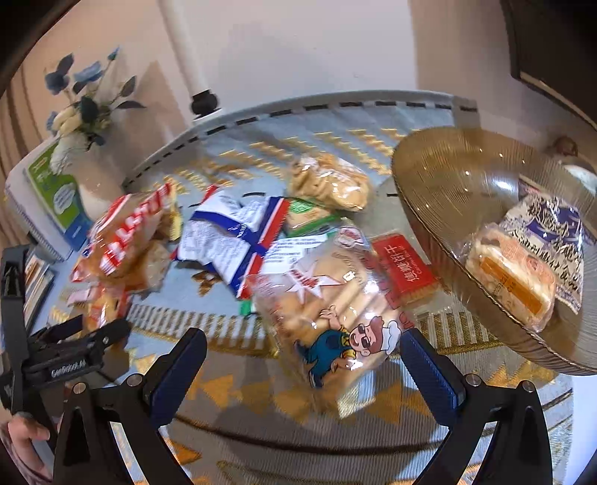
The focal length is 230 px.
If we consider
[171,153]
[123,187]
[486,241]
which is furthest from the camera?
[123,187]

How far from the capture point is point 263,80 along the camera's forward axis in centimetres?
24.3

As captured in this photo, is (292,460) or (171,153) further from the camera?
(171,153)

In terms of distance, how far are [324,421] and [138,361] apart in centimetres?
16.3

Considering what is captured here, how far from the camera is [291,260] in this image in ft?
0.548

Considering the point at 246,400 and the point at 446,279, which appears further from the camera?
the point at 246,400

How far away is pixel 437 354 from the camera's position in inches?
3.00

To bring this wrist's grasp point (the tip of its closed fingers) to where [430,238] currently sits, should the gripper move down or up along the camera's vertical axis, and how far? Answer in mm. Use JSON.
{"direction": "up", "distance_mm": 48}

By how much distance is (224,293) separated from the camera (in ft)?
0.607

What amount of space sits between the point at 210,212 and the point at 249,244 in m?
0.048

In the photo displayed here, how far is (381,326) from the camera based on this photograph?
0.373ft

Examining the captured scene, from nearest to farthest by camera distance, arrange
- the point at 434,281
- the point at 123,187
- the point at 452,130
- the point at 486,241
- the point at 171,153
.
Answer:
the point at 486,241
the point at 434,281
the point at 452,130
the point at 171,153
the point at 123,187

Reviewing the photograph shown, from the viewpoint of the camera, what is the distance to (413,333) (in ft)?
0.305

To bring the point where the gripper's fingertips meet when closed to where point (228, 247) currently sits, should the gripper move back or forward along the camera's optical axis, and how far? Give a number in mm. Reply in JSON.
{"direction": "forward", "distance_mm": 41}

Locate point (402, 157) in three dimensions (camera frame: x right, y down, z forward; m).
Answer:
(0.079, -0.083, 0.154)

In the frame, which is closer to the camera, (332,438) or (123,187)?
(332,438)

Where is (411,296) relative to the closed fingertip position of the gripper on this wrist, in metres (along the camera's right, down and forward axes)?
(0.073, -0.015, 0.011)

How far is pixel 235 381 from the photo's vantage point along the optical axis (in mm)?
134

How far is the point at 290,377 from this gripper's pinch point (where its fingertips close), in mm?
36

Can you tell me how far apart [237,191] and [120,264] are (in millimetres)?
156

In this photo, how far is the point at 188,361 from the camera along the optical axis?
0.083 meters

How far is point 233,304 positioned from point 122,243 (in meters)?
0.106

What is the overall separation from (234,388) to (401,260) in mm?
147

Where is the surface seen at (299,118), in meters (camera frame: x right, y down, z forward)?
(-0.002, -0.164, 0.223)

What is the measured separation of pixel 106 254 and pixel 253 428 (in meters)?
0.163

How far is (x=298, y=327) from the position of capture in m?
0.113

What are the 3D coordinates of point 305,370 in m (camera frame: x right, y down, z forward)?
(0.002, 0.055, 0.109)
